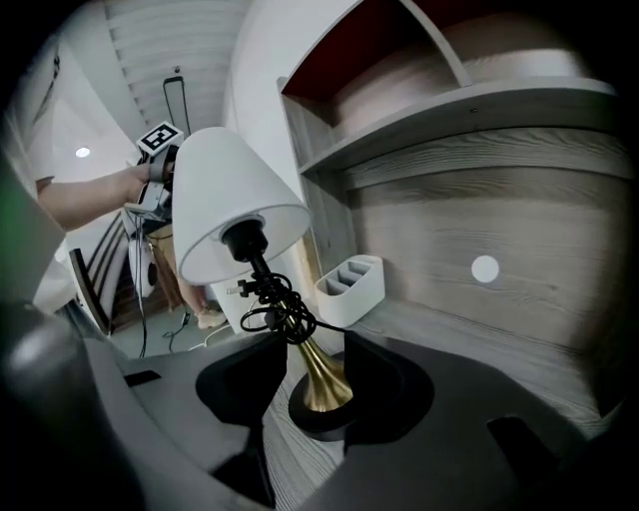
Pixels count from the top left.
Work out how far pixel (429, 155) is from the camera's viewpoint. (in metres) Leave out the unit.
0.192
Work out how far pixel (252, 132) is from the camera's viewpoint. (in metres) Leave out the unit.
0.763
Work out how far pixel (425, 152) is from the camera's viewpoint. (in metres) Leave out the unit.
0.193
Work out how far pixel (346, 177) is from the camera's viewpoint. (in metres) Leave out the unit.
0.354
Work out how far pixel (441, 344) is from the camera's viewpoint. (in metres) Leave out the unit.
0.199
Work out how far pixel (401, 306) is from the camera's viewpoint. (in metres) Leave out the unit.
0.323
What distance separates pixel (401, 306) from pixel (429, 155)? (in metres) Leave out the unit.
0.320
